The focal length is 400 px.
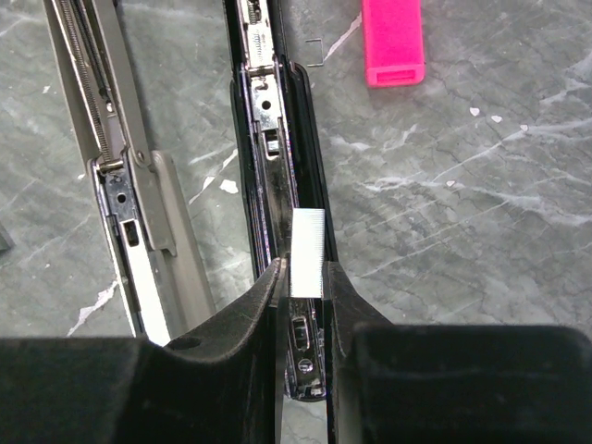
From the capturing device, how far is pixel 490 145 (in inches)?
7.12

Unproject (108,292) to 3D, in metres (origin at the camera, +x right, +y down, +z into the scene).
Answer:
(-0.093, 0.035, 0.207)

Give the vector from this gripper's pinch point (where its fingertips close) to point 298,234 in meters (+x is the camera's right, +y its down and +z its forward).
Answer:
(-0.004, -0.013, 0.006)

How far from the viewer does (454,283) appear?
18.5 cm

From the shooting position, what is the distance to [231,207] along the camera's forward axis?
0.198 meters

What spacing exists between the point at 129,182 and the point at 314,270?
88 mm

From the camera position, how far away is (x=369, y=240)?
0.189 metres

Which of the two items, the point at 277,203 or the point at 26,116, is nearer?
the point at 277,203

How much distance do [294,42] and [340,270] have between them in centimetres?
12.0

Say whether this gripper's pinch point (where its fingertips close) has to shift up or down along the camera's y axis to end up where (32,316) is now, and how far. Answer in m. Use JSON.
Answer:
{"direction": "down", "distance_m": 0.030}

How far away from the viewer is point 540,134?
0.583ft

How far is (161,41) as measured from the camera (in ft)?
0.656

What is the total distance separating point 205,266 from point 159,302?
0.104 feet

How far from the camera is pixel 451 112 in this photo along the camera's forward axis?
0.183 m

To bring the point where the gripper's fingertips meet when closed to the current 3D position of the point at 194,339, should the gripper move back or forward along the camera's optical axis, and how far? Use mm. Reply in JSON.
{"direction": "back", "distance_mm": 70}

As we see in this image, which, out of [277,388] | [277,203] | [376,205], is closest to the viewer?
[277,388]

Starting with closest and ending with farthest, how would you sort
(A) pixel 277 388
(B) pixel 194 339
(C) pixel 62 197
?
(B) pixel 194 339 → (A) pixel 277 388 → (C) pixel 62 197

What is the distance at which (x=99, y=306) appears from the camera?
0.208m

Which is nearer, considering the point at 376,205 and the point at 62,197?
the point at 376,205

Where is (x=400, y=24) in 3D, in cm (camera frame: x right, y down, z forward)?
(4.5, -8.6, 17.0)

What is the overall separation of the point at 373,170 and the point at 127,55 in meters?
0.128

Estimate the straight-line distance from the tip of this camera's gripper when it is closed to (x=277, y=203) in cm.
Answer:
3.4

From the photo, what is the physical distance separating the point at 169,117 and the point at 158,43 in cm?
3.7

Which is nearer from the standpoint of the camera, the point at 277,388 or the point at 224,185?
the point at 277,388

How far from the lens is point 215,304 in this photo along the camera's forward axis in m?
0.200

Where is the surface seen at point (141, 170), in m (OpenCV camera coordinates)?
(-0.067, -0.022, 0.180)

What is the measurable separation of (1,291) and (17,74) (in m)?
0.110
